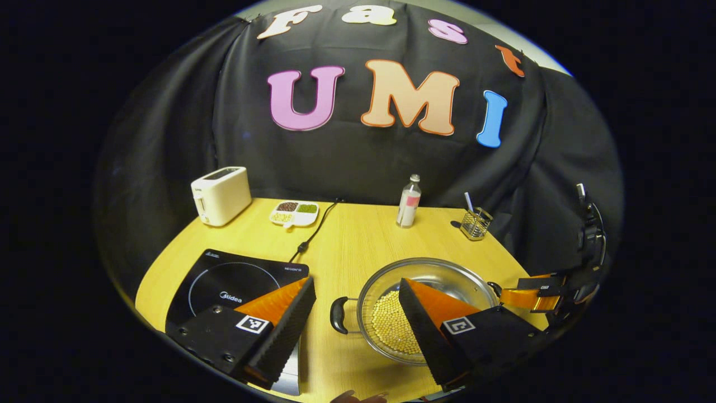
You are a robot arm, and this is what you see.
spatial distance the surface at (359, 207) to the surface at (395, 295) - 42.0cm
spatial distance the surface at (293, 94) to the surface at (338, 296) - 71.9cm
spatial distance the surface at (224, 215) to the surface at (423, 191) - 74.1cm
the surface at (359, 207) farther than the surface at (338, 296) by - 35.5cm
depth at the surface at (224, 215) - 45.5cm
depth to the surface at (433, 221) - 60.8cm
the surface at (293, 94) camera range - 50.5cm
